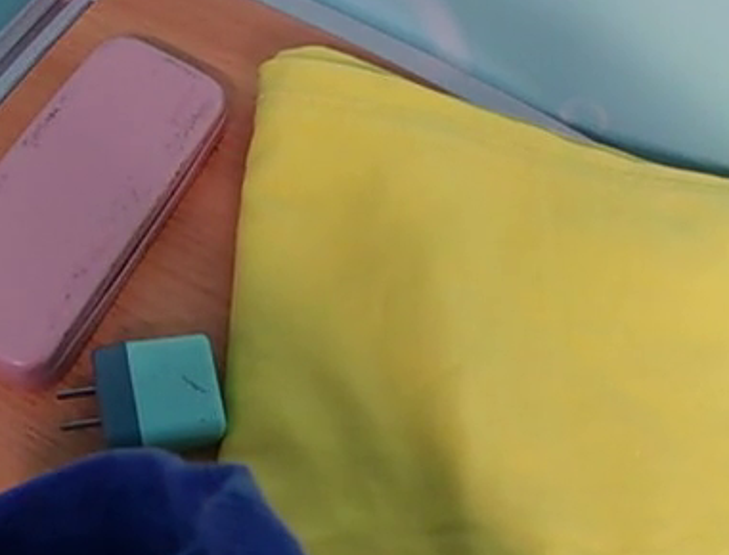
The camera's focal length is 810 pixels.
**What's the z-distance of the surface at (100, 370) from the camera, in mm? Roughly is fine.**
290

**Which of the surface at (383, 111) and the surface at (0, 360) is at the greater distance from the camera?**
surface at (383, 111)

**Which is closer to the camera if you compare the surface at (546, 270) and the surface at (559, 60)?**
surface at (546, 270)

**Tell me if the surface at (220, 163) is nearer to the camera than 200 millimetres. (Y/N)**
N

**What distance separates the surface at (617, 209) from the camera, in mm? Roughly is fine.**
364

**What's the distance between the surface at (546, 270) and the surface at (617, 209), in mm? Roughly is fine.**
54

